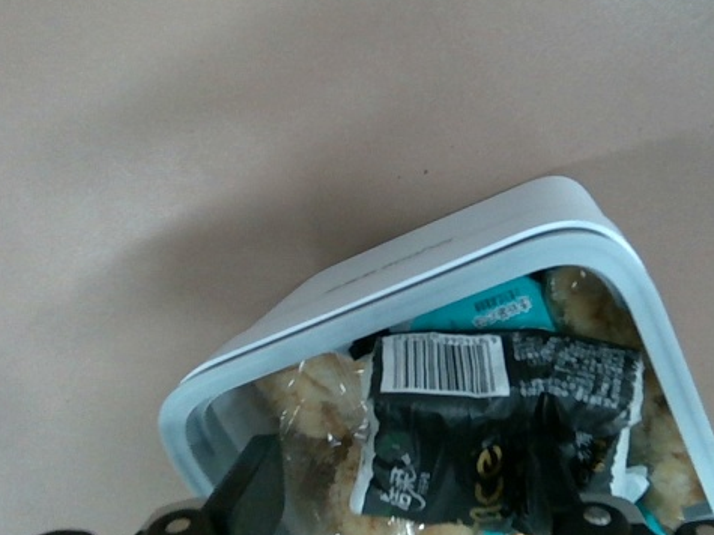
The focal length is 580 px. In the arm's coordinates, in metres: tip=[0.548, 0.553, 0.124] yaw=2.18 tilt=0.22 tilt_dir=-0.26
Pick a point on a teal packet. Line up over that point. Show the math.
Teal packet: pixel (514, 305)
Spot straight below the gripper: (404, 456)
Gap right in the image ≈ 0.030 m
Gap up in the image ≈ 0.039 m
Image right, in the arm's axes = (cos(yaw), sin(yaw)) = (cos(2.18), sin(2.18)) = (-0.572, 0.820)
Image up, in the arm's axes = (-sin(yaw), cos(yaw)) = (-0.820, -0.572)
Move = gap right × image right + gap up × image up = 0.030 × (-0.572, 0.820) + 0.039 × (-0.820, -0.572) = (-0.049, 0.002) m
Target = tip + move = (0.548, 0.553) + (-0.049, 0.002) = (0.499, 0.555) m
Length of the move = √((-0.049)² + 0.002²) = 0.049 m
Lined up before moving (within 0.02 m)? 0.049 ≥ 0.02, so no
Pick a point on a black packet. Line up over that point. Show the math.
Black packet: pixel (460, 403)
Spot straight below the gripper: (404, 456)
Gap right in the image ≈ 0.017 m
Gap up in the image ≈ 0.019 m
Image right, in the arm's axes = (cos(yaw), sin(yaw)) = (cos(2.18), sin(2.18)) = (-0.572, 0.820)
Image up, in the arm's axes = (-sin(yaw), cos(yaw)) = (-0.820, -0.572)
Move = gap right × image right + gap up × image up = 0.017 × (-0.572, 0.820) + 0.019 × (-0.820, -0.572) = (-0.025, 0.003) m
Target = tip + move = (0.548, 0.553) + (-0.025, 0.003) = (0.523, 0.556) m
Length of the move = √((-0.025)² + 0.003²) = 0.025 m
Lined up before moving (within 0.02 m)? 0.025 ≥ 0.02, so no
